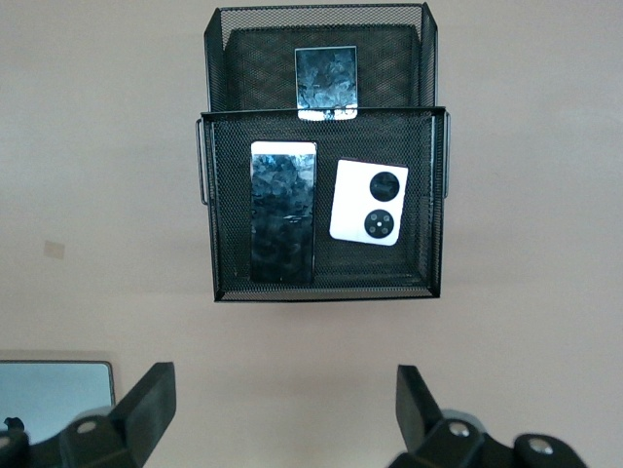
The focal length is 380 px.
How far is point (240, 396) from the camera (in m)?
0.59
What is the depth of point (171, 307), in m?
0.57
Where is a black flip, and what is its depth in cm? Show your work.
Position in the image: (325, 84)
Edges: (297, 83), (357, 82)
Span in pixels = √((357 - 297)² + (83 - 82)²) = 60 px
Physical span ≈ 7.1 cm
Distance from the camera = focal length × physical span / span in pixels = 380 × 7.1 / 60 = 45.0 cm
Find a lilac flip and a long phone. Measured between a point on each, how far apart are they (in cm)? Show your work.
Lilac flip: pixel (368, 202), depth ≈ 40.2 cm
Long phone: pixel (283, 213), depth ≈ 41.9 cm
Difference in the image plane ≈ 9.2 cm
Depth difference = 41.9 - 40.2 = 1.7 cm
Distance = √(difference in the image plane² + depth difference²) = √(9.2² + 1.7²) = 9.4 cm
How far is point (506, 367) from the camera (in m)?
0.58
